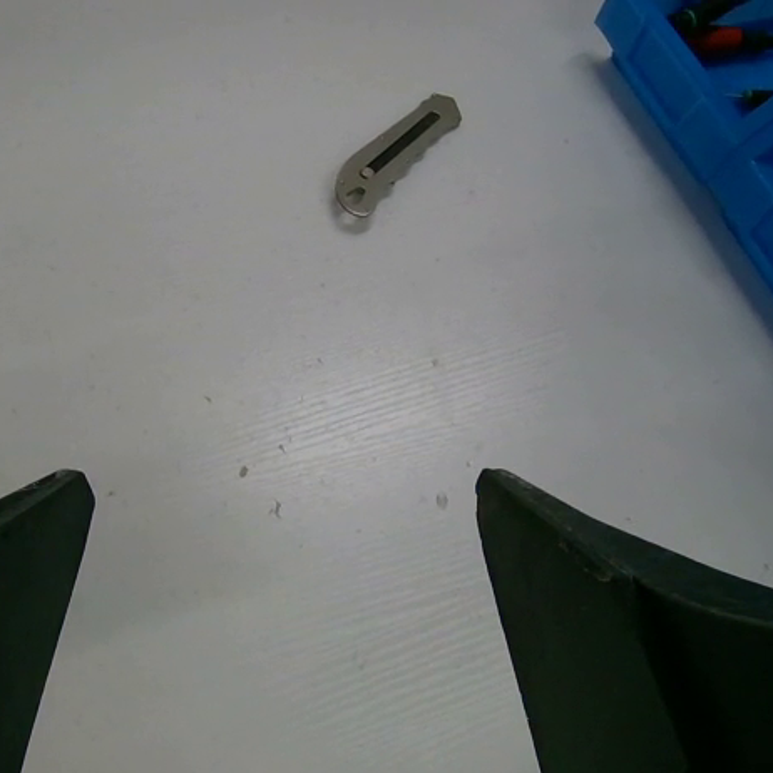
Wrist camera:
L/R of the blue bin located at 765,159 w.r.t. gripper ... right
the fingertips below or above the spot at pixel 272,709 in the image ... above
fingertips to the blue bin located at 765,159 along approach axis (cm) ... 27.7
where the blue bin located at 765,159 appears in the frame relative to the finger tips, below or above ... above
